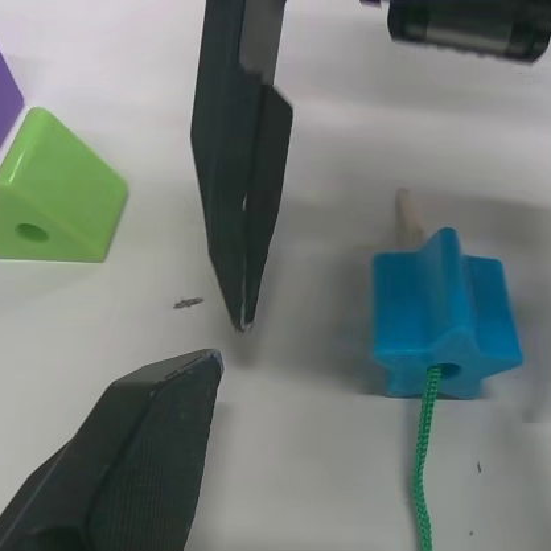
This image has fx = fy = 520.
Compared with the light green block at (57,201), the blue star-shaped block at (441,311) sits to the right in the photo.
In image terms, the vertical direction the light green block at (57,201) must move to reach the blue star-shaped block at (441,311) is down.
